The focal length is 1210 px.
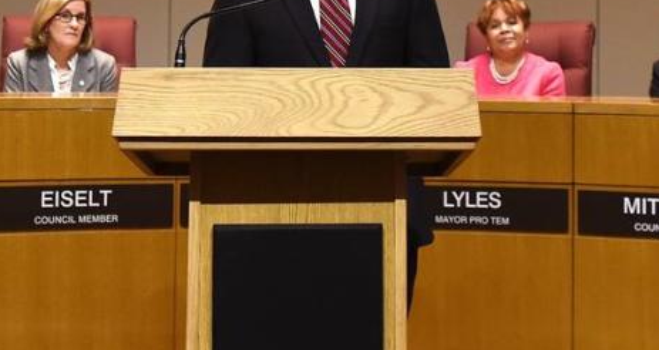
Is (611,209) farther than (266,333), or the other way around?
(611,209)

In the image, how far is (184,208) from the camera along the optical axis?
3.39 meters

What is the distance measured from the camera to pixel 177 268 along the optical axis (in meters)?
3.37

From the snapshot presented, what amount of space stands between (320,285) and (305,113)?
31 cm

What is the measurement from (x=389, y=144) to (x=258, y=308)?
38 cm

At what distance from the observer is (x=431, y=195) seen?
344 cm

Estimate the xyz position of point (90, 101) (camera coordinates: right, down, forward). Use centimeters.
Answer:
(-65, -20, 331)

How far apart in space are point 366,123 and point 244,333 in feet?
1.42

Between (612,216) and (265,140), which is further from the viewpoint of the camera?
(612,216)

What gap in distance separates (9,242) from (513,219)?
4.50 ft

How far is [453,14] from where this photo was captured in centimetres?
602

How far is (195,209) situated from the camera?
6.80ft

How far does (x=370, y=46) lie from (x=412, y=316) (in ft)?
3.46

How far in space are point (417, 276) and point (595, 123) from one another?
0.65 m

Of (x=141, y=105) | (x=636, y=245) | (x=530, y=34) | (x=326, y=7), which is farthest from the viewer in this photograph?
(x=530, y=34)

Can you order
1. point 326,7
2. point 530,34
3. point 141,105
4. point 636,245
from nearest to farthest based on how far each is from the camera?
point 141,105 < point 326,7 < point 636,245 < point 530,34

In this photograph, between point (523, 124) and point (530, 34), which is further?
point (530, 34)

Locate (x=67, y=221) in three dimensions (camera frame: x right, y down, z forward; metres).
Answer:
(-0.71, 0.13, 3.30)

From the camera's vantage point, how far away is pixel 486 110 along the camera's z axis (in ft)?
11.1

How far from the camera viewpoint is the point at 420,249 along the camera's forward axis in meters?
3.42

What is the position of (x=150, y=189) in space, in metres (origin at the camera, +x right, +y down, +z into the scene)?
(-0.50, 0.04, 3.36)

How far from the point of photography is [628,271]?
3.26m

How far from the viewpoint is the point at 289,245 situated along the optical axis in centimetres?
206
